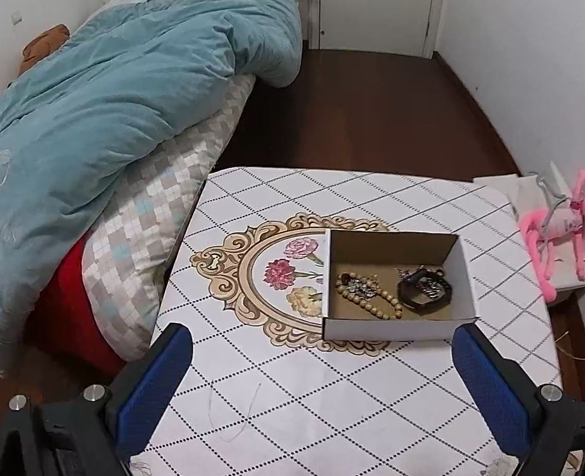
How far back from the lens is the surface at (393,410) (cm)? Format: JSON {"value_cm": 31.9}
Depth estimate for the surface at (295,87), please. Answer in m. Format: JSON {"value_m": 1.681}
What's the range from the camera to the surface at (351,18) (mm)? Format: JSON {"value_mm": 1832}
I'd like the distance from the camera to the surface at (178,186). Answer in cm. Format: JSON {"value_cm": 54.1}
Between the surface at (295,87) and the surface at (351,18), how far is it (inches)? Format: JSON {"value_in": 31.5}
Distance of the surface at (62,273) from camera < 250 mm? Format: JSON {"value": false}
